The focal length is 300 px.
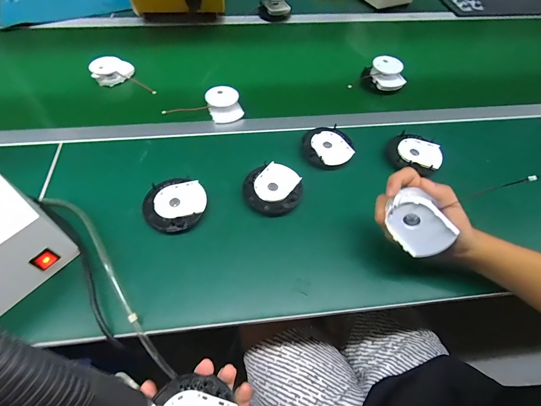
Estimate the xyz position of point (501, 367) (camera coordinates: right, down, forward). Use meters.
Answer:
(0.806, 0.572, 1.031)

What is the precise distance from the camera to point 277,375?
19.39 inches

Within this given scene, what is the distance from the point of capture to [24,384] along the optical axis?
148 millimetres

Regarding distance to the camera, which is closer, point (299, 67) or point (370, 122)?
point (370, 122)

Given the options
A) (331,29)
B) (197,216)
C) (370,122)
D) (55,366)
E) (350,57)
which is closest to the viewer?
(55,366)

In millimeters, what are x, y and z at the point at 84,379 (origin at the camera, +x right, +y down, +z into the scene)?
(-107, 102, 171)

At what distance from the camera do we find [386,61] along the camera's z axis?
655 mm

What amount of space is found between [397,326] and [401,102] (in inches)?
19.00

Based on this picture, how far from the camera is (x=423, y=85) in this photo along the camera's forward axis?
0.74 metres

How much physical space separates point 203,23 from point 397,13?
577 millimetres

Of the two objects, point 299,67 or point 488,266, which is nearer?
point 488,266

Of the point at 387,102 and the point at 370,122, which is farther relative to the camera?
the point at 387,102

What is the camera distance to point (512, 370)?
101.6 cm

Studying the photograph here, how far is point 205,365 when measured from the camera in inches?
11.98

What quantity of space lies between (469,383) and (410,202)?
343 millimetres

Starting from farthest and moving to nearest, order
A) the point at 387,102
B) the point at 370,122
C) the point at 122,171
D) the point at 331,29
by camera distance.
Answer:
the point at 331,29, the point at 387,102, the point at 370,122, the point at 122,171

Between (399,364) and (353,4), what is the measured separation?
98.0 cm

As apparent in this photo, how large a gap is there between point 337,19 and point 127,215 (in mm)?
803

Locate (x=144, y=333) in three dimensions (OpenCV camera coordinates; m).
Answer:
(-0.158, 0.163, 0.372)

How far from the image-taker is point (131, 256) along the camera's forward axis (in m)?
0.43

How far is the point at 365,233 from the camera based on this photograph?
0.47m

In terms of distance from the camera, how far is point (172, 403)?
28.7cm

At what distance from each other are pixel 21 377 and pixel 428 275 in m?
0.47
